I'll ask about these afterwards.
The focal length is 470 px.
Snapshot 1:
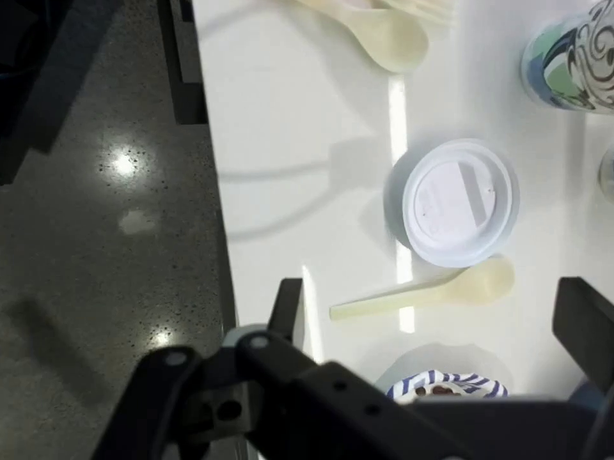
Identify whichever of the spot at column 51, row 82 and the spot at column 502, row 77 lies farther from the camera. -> the spot at column 51, row 82
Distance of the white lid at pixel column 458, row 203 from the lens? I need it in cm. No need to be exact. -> approx. 34 cm
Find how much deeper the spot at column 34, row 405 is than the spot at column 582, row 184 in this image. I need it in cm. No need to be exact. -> approx. 91 cm
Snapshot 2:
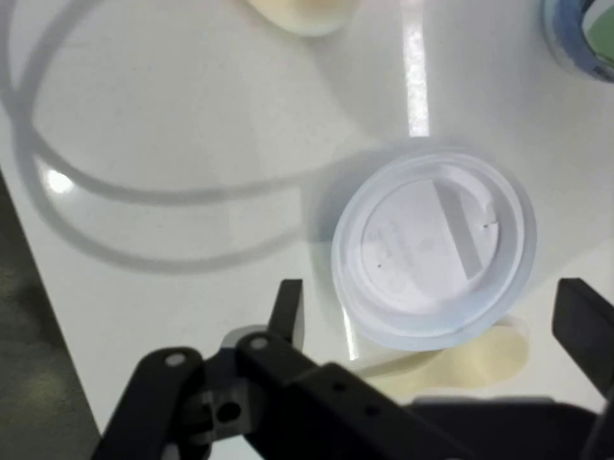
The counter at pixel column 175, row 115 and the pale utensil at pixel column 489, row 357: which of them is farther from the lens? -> the pale utensil
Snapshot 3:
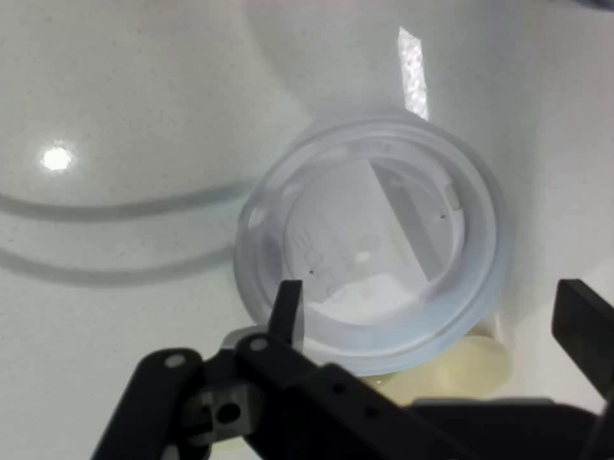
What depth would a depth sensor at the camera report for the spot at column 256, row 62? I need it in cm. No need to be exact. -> approx. 14 cm
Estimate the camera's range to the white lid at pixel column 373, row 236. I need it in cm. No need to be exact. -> approx. 17 cm
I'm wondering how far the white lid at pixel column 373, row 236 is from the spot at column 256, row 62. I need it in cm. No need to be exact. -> approx. 7 cm
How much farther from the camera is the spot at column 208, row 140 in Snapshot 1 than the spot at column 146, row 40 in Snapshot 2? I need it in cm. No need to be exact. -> 104 cm
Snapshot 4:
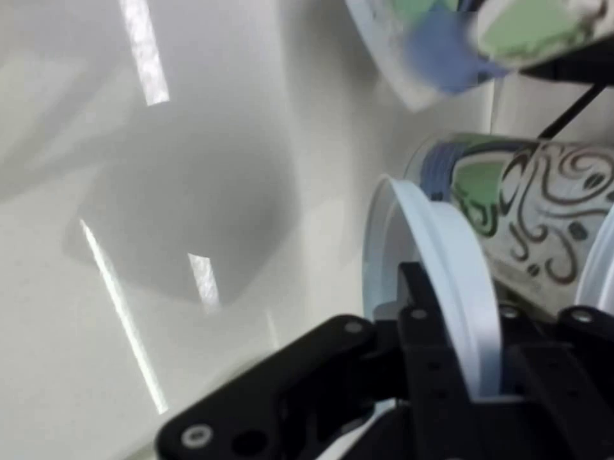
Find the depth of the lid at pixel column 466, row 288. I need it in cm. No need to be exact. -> approx. 12 cm
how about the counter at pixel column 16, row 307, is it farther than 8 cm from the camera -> yes
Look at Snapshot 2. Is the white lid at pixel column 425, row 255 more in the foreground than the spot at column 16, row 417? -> yes
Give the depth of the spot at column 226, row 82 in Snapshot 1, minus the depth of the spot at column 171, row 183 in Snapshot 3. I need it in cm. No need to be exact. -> 15 cm
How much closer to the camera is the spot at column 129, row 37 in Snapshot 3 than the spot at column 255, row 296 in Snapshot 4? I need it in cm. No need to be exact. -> 8 cm
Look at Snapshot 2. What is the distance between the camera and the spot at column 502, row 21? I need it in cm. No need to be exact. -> approx. 19 cm
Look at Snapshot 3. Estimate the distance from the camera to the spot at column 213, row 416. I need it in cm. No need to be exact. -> approx. 11 cm
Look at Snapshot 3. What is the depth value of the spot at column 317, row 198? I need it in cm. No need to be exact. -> approx. 16 cm
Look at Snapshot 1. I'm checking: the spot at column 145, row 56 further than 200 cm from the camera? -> no
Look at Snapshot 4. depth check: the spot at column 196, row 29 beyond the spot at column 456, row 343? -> yes
